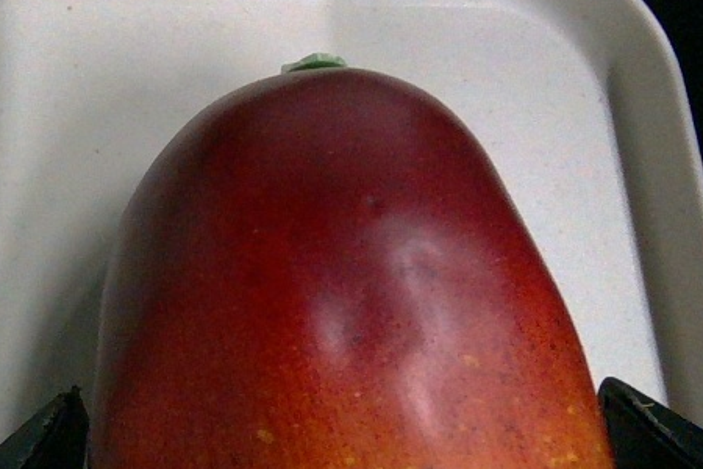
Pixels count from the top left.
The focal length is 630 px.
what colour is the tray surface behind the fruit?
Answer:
off-white
How much up-down offset separates the dark red mango at [361, 377] from the TCP's approach line in the tool frame? Roughly is fine.
Answer:
up 0.03 m
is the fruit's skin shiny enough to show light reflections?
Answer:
yes, it shows highlights
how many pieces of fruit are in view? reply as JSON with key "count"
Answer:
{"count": 1}
